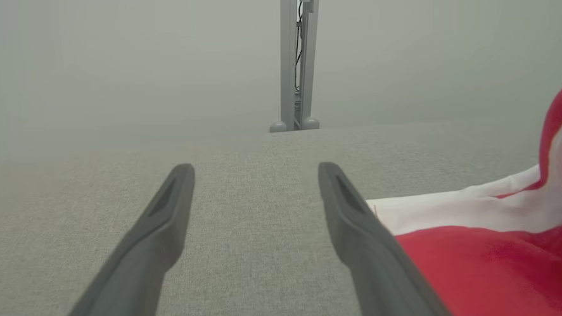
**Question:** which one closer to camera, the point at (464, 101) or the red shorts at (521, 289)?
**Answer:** the red shorts at (521, 289)

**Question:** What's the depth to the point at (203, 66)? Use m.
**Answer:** 0.642 metres

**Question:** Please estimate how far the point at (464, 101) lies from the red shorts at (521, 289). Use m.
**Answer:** 0.686 metres

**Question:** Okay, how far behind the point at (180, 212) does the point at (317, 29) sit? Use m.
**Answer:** 0.560 metres

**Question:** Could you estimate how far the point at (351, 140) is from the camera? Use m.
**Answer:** 0.397 metres

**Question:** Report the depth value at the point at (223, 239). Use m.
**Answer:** 0.251 metres

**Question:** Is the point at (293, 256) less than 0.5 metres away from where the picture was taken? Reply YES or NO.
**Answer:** YES

